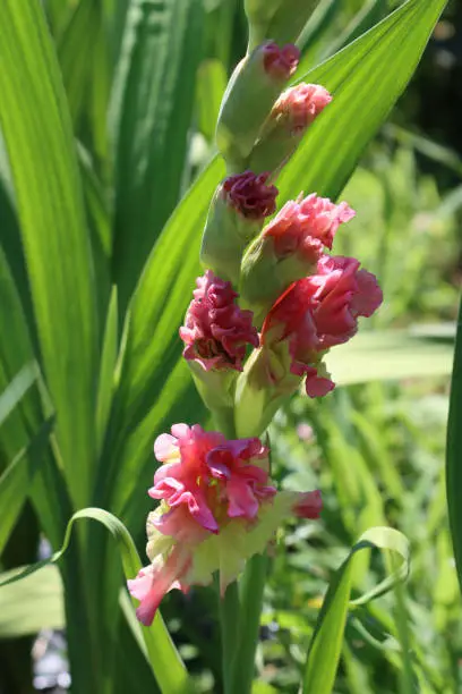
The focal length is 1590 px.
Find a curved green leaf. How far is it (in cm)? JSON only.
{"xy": [342, 603], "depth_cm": 67.4}
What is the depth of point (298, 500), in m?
0.613
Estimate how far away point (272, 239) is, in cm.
60.3
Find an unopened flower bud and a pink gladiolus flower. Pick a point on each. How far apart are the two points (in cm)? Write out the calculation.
Unopened flower bud: at (216, 341), depth ~ 59.0 cm
Pink gladiolus flower: at (210, 513), depth ~ 58.2 cm
Difference across the image ~ 6.3 cm
Depth difference = 59.0 - 58.2 = 0.8 cm
Total distance = sqrt(difference across the image**2 + depth difference**2) = sqrt(6.3**2 + 0.8**2) = 6.4 cm
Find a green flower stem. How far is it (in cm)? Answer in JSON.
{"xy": [229, 632], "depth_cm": 66.1}
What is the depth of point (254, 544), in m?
0.608
